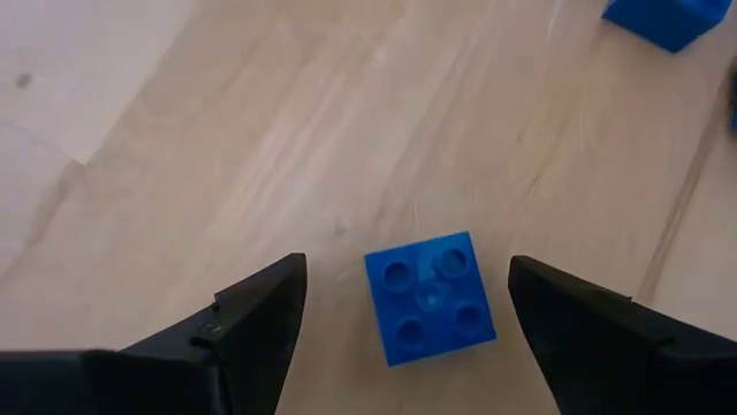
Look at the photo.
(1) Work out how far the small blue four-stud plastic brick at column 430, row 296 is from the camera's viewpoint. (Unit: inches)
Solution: 4.2
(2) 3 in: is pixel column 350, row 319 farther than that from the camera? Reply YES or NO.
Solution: YES.
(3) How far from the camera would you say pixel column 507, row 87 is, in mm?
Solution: 139
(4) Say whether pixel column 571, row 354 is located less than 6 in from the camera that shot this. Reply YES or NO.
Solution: YES.
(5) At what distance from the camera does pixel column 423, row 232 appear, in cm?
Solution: 12.9
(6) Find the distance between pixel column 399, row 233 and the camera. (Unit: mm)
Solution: 128
